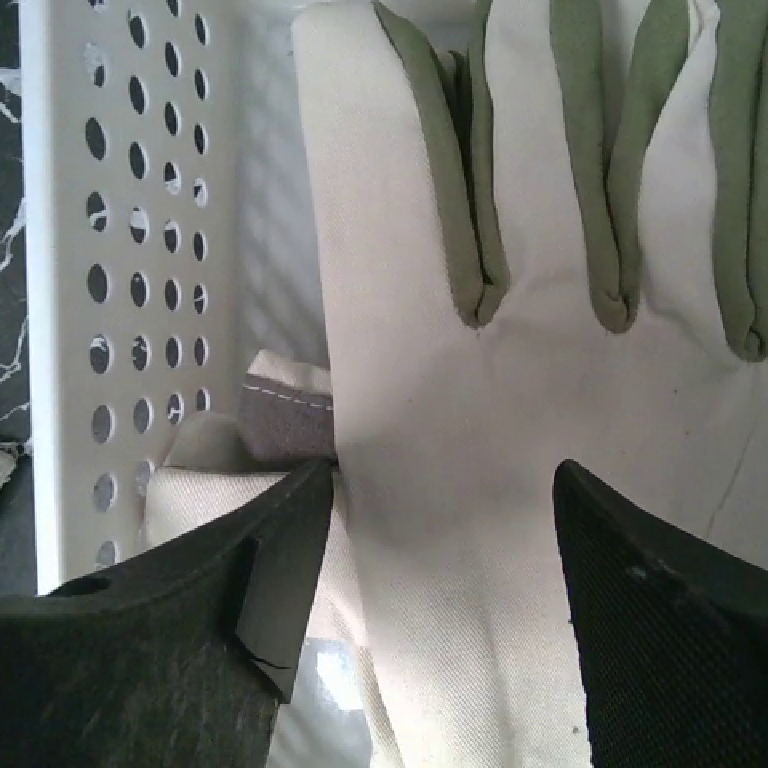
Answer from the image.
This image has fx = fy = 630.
Lining my fingers up with the white slotted storage basket at 159,103 takes a sideways move of 70 mm to the left.
Moving straight along its axis, the tool tip reaches the level of the white slotted storage basket at 159,103 after 71 mm.
